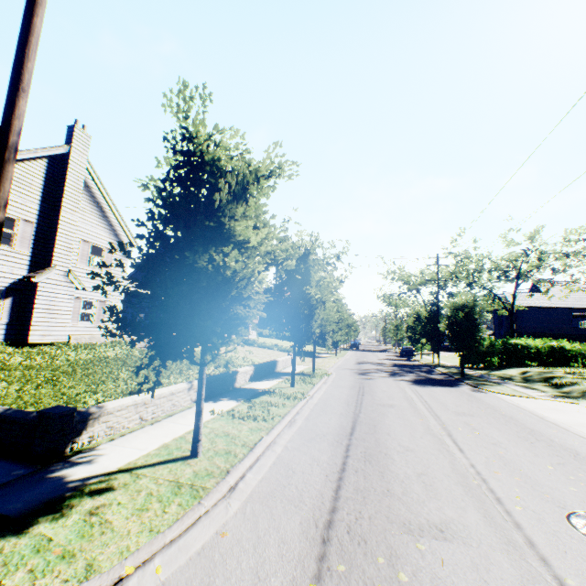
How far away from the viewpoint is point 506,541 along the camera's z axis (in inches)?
160

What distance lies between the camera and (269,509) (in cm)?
452

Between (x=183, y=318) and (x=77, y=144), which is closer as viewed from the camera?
(x=183, y=318)

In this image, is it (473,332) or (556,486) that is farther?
(473,332)

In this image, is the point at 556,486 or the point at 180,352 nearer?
the point at 180,352

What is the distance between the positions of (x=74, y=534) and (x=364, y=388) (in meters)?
13.6

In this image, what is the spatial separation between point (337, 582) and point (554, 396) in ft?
60.0

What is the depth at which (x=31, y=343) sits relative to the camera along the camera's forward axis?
15.2 meters

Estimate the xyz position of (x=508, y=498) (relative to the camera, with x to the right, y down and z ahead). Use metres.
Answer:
(3.82, 3.64, 5.19)

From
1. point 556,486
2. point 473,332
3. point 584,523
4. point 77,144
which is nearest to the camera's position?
point 584,523

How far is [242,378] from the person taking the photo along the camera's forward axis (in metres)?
14.1

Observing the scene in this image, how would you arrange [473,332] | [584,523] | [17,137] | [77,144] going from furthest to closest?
[473,332] > [77,144] > [584,523] > [17,137]

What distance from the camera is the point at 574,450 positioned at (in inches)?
307

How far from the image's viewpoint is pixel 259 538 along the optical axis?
3855 millimetres

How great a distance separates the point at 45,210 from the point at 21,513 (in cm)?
1689

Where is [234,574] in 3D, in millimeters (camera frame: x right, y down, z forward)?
(-644, 3119, 3246)

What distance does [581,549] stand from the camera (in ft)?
13.1

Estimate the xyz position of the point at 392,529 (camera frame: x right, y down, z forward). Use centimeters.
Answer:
(142, 339, 419)

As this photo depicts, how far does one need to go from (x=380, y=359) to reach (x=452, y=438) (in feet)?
95.3

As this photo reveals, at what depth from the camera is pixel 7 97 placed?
4238 mm

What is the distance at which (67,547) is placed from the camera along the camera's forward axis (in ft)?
11.1

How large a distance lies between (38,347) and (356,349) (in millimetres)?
53209

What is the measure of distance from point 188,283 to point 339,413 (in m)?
7.29
